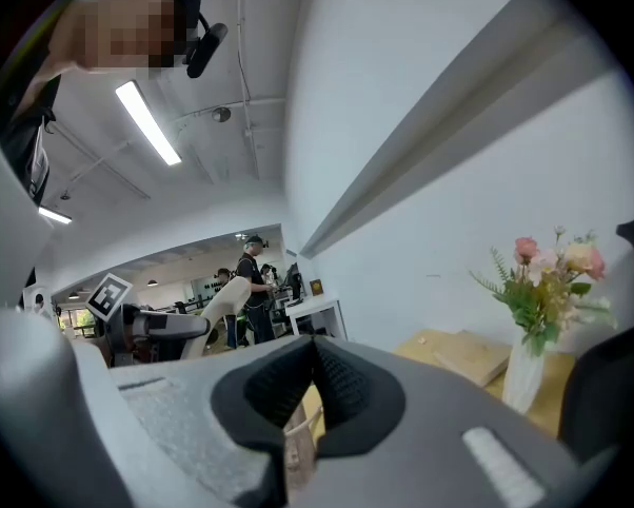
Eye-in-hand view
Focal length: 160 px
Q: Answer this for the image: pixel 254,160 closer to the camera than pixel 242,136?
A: no
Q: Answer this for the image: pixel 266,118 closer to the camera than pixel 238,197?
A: yes
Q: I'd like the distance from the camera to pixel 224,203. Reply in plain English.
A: Approximately 2.87 m.
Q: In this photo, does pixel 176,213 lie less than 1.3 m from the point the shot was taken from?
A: no
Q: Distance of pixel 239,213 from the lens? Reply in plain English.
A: Roughly 2.91 m.
